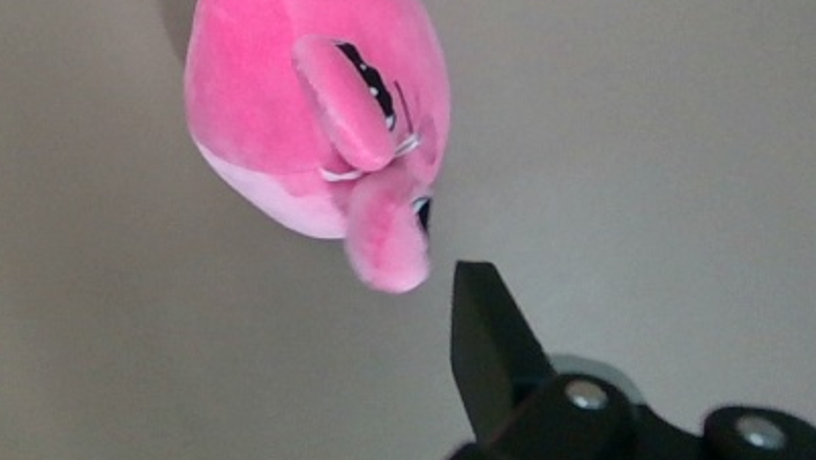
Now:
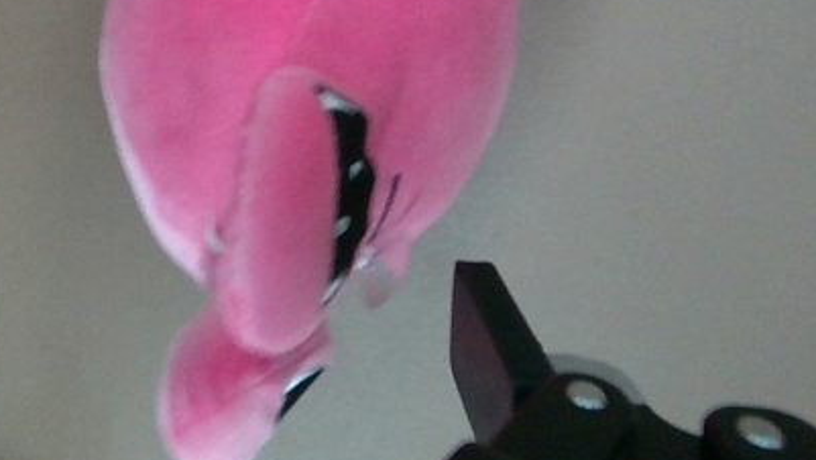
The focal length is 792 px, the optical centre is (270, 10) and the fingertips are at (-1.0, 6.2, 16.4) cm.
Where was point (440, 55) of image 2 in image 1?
[372, 9]
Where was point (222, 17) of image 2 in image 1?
[257, 59]
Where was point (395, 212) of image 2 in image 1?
[410, 103]
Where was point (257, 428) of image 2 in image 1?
[414, 235]
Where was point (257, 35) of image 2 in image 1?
[279, 54]
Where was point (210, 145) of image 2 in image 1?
[293, 125]
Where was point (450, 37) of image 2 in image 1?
out of view
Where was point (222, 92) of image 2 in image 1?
[280, 94]
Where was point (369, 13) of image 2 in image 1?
[322, 10]
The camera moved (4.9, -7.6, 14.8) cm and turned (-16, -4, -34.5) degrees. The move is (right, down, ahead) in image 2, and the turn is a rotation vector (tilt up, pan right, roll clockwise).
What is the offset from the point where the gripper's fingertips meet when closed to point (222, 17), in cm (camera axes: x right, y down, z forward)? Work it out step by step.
Same point in image 1: (257, 59)
Lens distortion: small
Without the rotation = (257, 59) rotated by (16, 4, 34.5) degrees = (350, -152)
Disparity in y = -152 − 17 = -169 px
Pixels from centre = -152 − 10 = -162 px
Depth = (focal length × move down − pixels from centre × move ahead) ÷ disparity = (792 × (-7.6) − (-162) × 14.8) ÷ (-169) = (-6019.2 − (-2397.6)) ÷ (-169) = -3621.6 ÷ (-169) = 21.4 cm
Right of the camera = (x − centre x) × depth ÷ focal length = (222 − 270) × 21.4 ÷ 792 = -1.3 cm
Down from the camera = (y − centre y) × depth ÷ focal length = (17 − 10) × 21.4 ÷ 792 = 0.2 cm
From the fingertips = (right, down, depth) − fingertips = (-1.3, 0.2, 21.4) − (-1.0, 6.2, 16.4) = (-0.3, -6.0, 5.0) cm
Between the fingers? no
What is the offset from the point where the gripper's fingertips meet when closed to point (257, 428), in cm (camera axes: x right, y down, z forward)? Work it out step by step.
Same point in image 1: (414, 235)
Lens distortion: small
Without the rotation = (414, 235) rotated by (16, 4, 34.5) degrees = (376, 77)
Disparity in y = 77 − 428 = -351 px
Pixels from centre = 77 − 10 = 67 px
Depth = (focal length × move down − pixels from centre × move ahead) ÷ disparity = (792 × (-7.6) − 67 × 14.8) ÷ (-351) = (-6019.2 − 991.6) ÷ (-351) = -7010.8 ÷ (-351) = 20.0 cm
Right of the camera = (x − centre x) × depth ÷ focal length = (257 − 270) × 20.0 ÷ 792 = -0.3 cm
Down from the camera = (y − centre y) × depth ÷ focal length = (428 − 10) × 20.0 ÷ 792 = 10.6 cm
From the fingertips = (right, down, depth) − fingertips = (-0.3, 10.6, 20.0) − (-1.0, 6.2, 16.4) = (0.7, 4.4, 3.6) cm
Between the fingers? no
